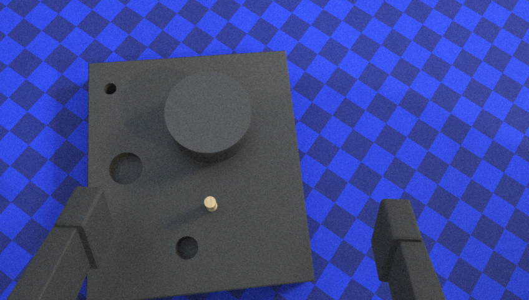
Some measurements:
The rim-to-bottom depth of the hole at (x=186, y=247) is 1 cm.
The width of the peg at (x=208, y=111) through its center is 3 cm.
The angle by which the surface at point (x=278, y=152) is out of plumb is 90 degrees.
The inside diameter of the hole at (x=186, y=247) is 1 cm.
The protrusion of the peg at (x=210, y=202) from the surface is 1 cm.
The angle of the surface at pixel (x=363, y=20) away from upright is 90 degrees.
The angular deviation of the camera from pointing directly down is 16 degrees.
